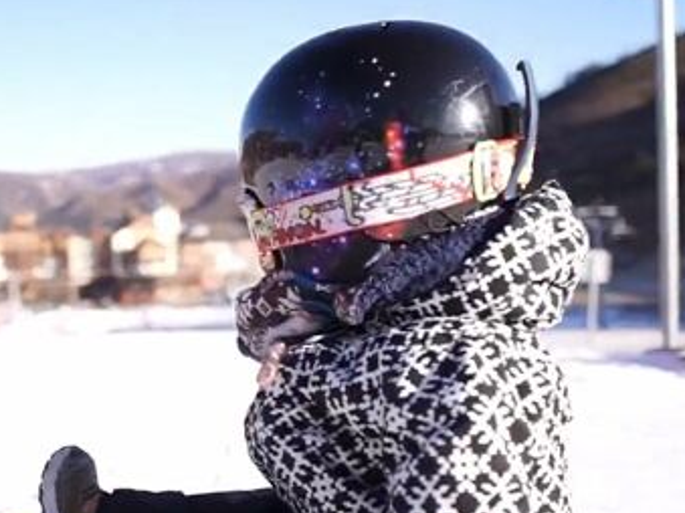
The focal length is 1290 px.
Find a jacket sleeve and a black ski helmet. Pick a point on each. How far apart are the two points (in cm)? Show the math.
Jacket sleeve: pixel (465, 439), depth ≈ 94.8 cm
Black ski helmet: pixel (378, 144), depth ≈ 110.9 cm
Difference across the image ≈ 24.7 cm
Depth difference = 110.9 − 94.8 = 16.1 cm
Straight-line distance = √(difference across the image² + depth difference²) = √(24.7² + 16.1²) = 29.5 cm
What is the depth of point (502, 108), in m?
1.140
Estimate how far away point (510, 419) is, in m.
0.968
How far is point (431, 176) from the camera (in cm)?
110.3
